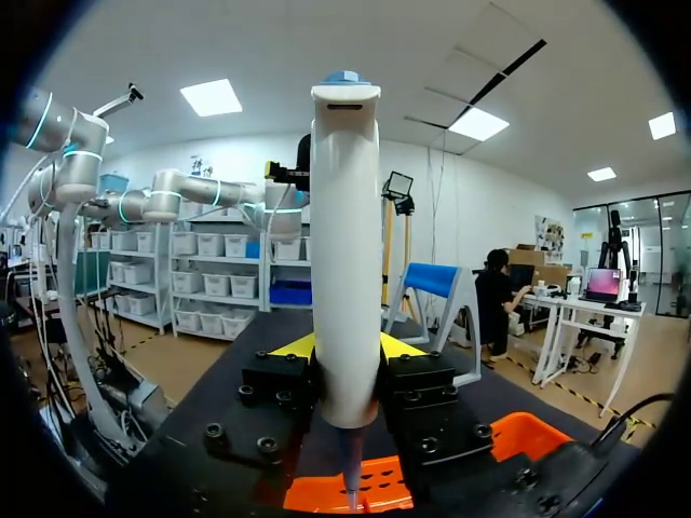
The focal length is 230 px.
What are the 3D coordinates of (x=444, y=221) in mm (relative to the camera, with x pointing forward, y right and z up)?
(2940, 1296, 427)

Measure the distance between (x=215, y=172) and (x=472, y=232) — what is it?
371.9 cm

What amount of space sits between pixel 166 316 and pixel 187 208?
4.439 feet

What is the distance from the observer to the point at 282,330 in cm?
77.3

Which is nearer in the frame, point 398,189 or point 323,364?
point 323,364

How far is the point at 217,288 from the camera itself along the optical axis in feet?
6.86

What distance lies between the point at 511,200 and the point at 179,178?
4291 mm

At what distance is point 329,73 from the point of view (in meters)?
1.57

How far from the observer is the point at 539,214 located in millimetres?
3279

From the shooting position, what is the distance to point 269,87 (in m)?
1.71

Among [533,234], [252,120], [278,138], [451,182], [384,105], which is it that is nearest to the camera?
[384,105]

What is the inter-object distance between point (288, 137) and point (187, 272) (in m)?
2.09

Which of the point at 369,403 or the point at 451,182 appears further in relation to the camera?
the point at 451,182

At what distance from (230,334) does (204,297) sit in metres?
0.48

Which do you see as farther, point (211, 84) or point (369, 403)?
point (211, 84)

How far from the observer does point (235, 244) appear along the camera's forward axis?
84.10 inches

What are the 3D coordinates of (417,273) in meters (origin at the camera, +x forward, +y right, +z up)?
(0.604, 0.183, -0.057)

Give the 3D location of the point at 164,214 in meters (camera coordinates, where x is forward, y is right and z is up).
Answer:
(0.553, -0.604, 0.125)

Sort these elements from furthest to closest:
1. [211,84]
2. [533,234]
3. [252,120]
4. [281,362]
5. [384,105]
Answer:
[533,234]
[252,120]
[384,105]
[211,84]
[281,362]

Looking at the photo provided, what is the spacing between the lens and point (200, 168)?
8.172 ft

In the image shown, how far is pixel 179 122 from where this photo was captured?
6.346ft

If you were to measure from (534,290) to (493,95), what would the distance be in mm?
1878

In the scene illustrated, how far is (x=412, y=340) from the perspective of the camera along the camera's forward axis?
68.2 centimetres
